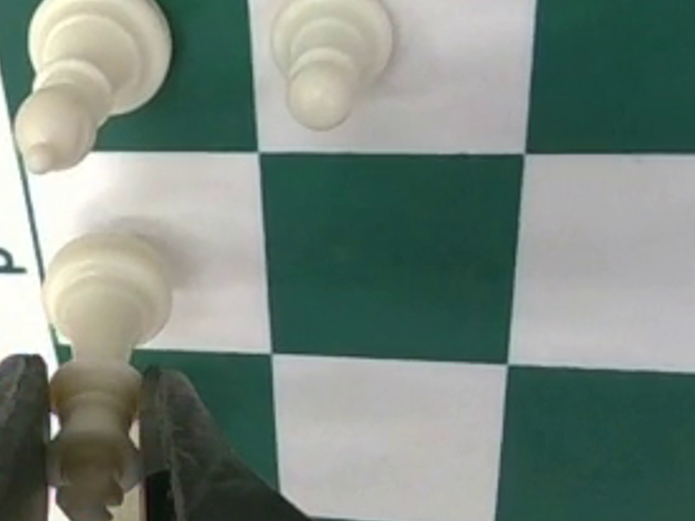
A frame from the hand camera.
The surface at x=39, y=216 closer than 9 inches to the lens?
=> Yes
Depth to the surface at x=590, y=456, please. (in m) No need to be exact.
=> 0.19 metres
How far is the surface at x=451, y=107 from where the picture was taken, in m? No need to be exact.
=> 0.15 metres
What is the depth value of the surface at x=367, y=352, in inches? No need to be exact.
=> 7 inches
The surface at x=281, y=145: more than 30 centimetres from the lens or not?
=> No
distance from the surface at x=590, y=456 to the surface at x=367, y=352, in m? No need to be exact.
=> 0.04 metres
